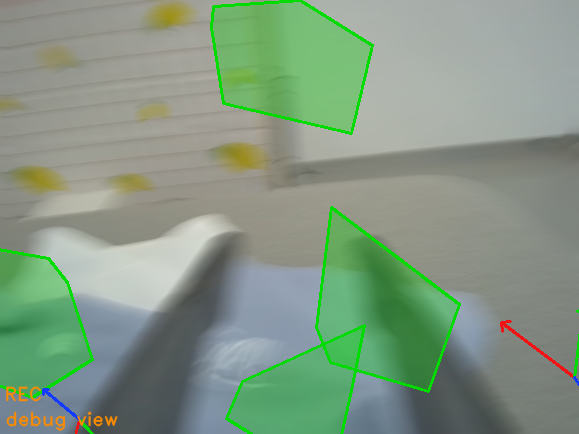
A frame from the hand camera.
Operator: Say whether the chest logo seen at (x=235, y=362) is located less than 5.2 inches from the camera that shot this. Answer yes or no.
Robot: no
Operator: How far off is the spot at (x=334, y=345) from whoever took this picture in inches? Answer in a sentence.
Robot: The picture puts the spot at (x=334, y=345) at a depth of 7.6 inches.
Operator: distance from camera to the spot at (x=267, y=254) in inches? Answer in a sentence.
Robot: From the lens, the spot at (x=267, y=254) is about 10.8 inches away.
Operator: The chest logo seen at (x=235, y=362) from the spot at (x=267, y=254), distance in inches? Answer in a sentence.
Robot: The direct distance between the chest logo seen at (x=235, y=362) and the spot at (x=267, y=254) works out to 4.3 inches.
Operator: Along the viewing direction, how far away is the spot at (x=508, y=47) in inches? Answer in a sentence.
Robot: In camera coordinates, the spot at (x=508, y=47) has a depth of 34.4 inches.
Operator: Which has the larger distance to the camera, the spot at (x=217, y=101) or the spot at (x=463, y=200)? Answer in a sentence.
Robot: Between the spot at (x=463, y=200) and the spot at (x=217, y=101), the one that lies farther from the camera is the spot at (x=217, y=101).
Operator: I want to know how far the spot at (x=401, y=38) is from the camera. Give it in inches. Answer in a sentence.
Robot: Relative to the camera, the spot at (x=401, y=38) sits at a depth of 32.9 inches.
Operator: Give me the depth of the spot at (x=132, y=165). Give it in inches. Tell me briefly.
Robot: The spot at (x=132, y=165) sits 31.6 inches from the camera.
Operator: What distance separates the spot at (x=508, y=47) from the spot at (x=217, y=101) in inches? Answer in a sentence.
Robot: The real-world distance between the spot at (x=508, y=47) and the spot at (x=217, y=101) is approximately 34.8 inches.
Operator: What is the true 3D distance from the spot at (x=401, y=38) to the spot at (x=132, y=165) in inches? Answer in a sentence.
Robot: The 3D distance between the spot at (x=401, y=38) and the spot at (x=132, y=165) comes to 33.0 inches.
